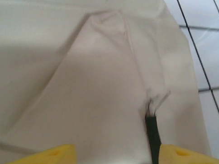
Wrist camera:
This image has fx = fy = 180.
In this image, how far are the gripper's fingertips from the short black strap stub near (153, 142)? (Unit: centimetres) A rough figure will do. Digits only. 7
